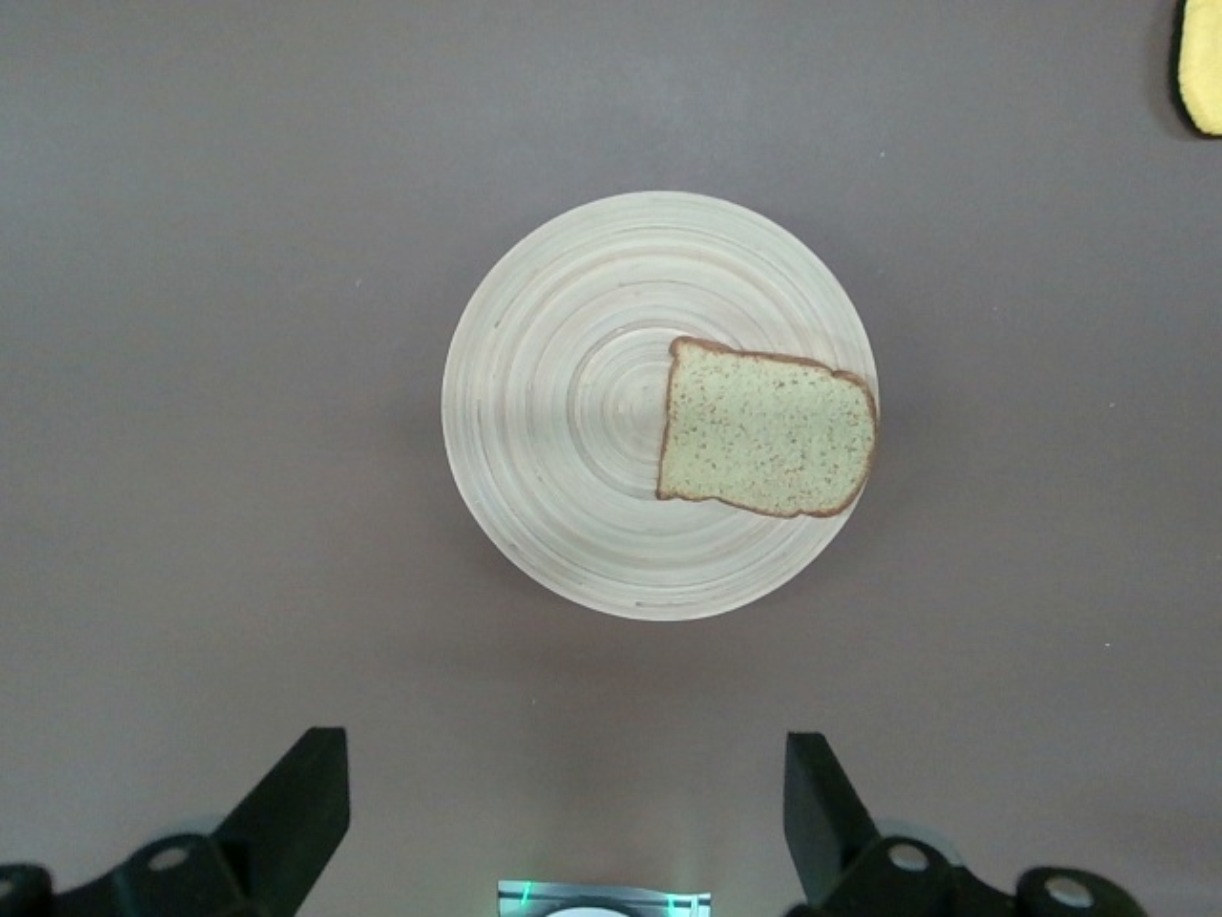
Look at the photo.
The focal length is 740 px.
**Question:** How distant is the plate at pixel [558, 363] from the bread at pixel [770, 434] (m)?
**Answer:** Approx. 0.16 m

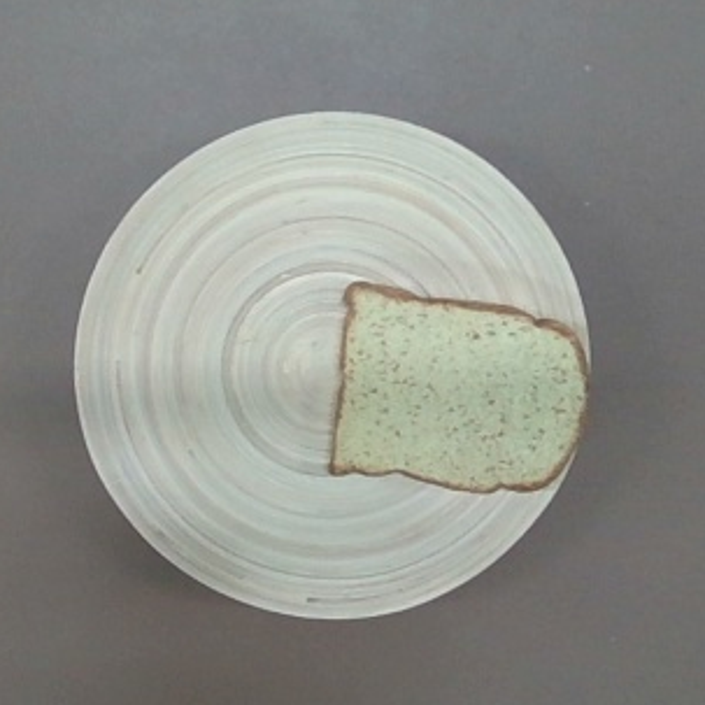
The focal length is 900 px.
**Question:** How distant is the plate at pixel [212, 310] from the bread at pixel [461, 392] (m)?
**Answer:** Approx. 0.15 m

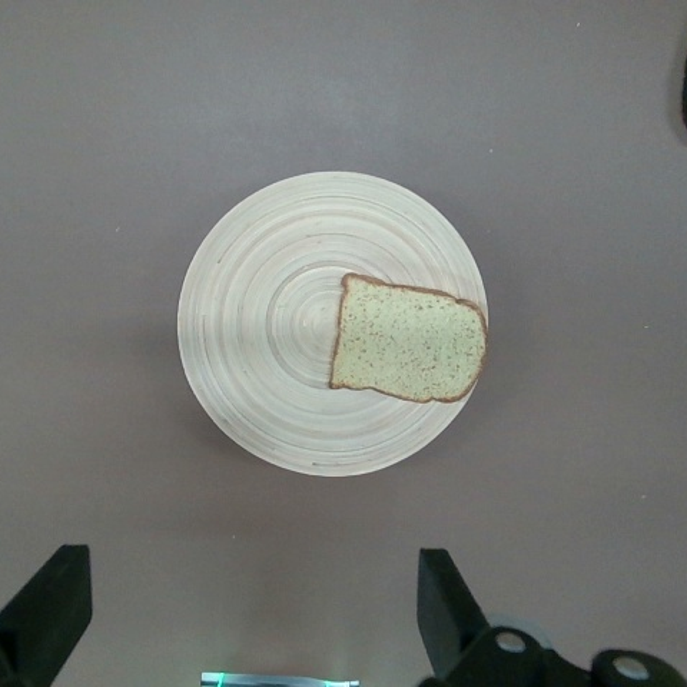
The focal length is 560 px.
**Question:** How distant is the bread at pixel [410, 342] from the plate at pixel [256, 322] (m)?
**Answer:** Approx. 0.15 m

